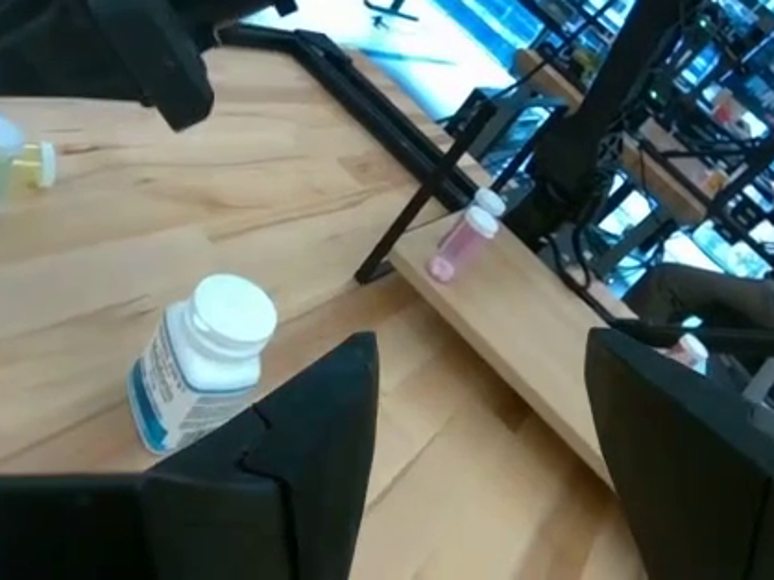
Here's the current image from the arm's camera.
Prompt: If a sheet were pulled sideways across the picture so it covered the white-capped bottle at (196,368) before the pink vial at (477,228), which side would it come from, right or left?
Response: left

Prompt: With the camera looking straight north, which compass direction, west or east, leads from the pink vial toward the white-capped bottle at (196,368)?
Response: west

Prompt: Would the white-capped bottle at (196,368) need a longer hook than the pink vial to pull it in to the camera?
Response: no

